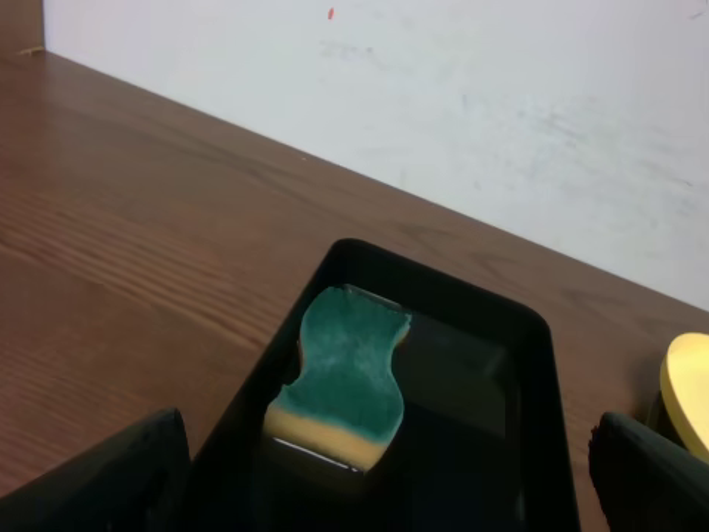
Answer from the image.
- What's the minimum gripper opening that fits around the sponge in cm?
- approx. 6 cm
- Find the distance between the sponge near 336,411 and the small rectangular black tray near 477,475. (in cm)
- approx. 10 cm
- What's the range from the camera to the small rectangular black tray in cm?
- approx. 29 cm
